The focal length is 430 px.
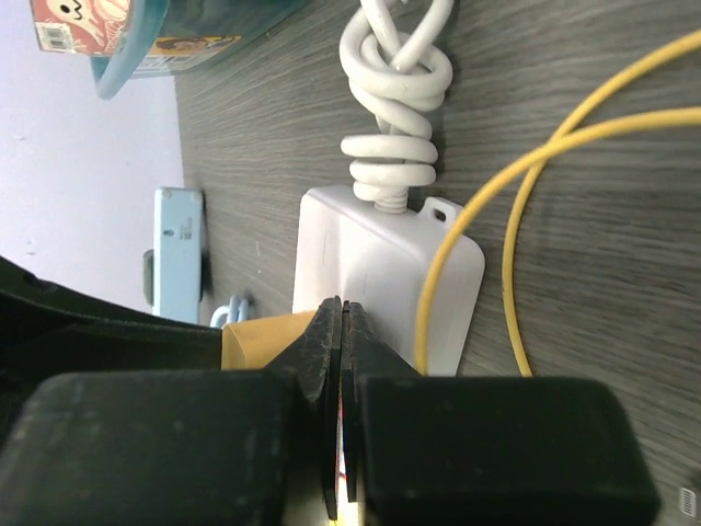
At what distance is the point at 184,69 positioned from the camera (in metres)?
0.32

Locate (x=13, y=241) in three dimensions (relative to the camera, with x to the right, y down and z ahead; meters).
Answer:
(-0.391, -0.024, 0.490)

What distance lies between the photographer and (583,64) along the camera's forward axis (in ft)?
0.34

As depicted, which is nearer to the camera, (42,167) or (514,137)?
(514,137)

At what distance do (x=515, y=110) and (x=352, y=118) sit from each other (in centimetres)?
8.7

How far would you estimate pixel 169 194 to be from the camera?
41.6cm

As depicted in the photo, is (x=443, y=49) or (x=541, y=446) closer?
(x=541, y=446)

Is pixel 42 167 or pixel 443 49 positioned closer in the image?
pixel 443 49

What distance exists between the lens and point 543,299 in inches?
4.85

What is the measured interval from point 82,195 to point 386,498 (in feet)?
1.95

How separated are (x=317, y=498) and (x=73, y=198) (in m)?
0.56

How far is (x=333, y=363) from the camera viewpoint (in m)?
0.09

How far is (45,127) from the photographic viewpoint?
1.581ft

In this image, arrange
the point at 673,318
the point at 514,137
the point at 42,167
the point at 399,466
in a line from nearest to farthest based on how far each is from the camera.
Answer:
the point at 399,466 → the point at 673,318 → the point at 514,137 → the point at 42,167

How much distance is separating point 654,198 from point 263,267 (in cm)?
26.0

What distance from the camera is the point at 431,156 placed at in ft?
0.47

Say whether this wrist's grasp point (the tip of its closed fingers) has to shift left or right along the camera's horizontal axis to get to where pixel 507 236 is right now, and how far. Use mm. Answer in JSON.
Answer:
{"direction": "right", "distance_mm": 49}

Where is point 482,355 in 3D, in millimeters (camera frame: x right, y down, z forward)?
(45, 32, 146)

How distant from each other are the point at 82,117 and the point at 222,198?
0.26m

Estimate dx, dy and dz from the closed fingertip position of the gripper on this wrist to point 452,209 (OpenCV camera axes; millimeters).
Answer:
(36, -35, -8)

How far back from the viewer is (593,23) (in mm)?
102

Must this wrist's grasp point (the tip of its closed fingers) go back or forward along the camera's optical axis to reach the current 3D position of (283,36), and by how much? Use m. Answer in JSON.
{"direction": "forward", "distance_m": 0.091}

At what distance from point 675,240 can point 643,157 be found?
2.0cm

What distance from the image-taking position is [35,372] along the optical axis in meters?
0.12

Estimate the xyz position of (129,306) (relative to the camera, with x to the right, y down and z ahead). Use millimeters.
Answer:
(-297, 59, 569)

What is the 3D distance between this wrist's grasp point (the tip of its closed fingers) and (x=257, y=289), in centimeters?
20.0

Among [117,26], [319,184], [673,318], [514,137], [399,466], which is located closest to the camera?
[399,466]
